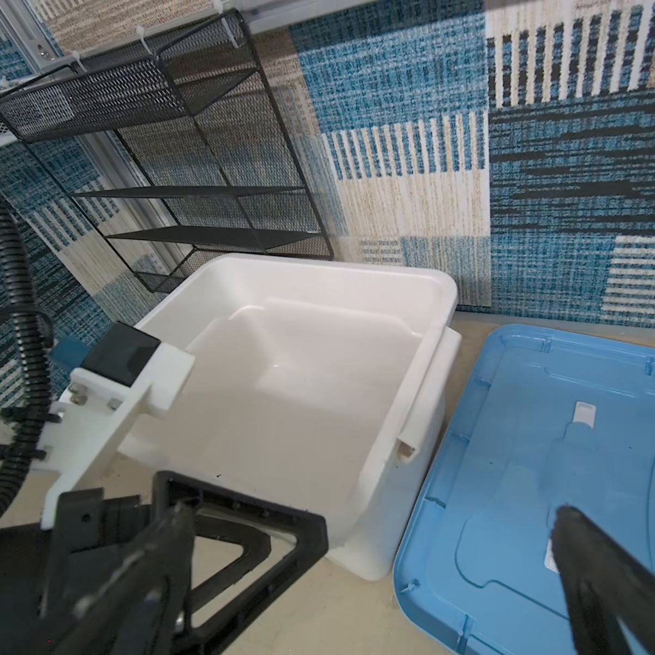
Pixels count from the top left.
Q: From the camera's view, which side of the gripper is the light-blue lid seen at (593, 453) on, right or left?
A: Right
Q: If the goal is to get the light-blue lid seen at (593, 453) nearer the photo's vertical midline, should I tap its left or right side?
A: Right
